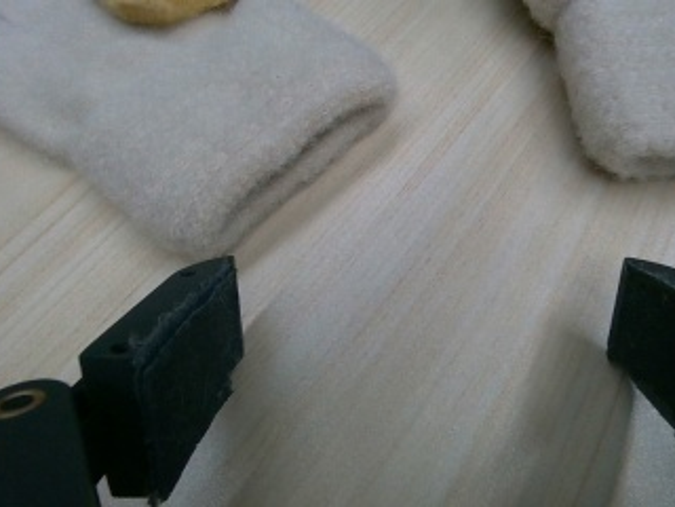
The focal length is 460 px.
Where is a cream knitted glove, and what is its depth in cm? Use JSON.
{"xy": [201, 113], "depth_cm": 11.4}
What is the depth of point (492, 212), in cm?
12.0
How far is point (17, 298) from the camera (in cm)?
10.8
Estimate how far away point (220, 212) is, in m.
0.10
